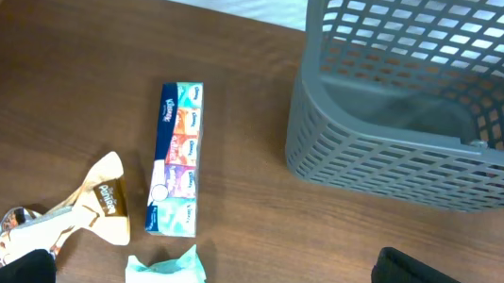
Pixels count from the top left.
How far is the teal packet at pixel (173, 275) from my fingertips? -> around 14.6 in
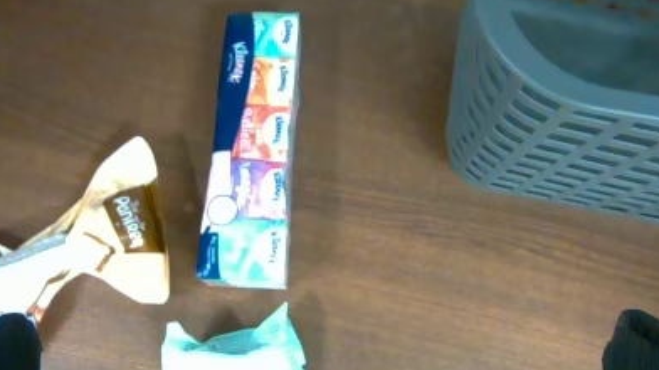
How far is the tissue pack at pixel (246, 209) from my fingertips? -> around 15.2 in
